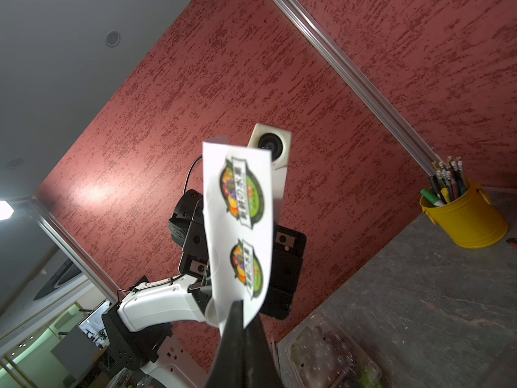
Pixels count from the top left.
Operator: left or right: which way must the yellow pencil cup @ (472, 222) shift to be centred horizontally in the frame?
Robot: left
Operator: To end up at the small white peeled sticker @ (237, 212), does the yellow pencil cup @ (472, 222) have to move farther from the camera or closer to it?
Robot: closer
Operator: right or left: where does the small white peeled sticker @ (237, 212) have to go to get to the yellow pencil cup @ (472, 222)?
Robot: right
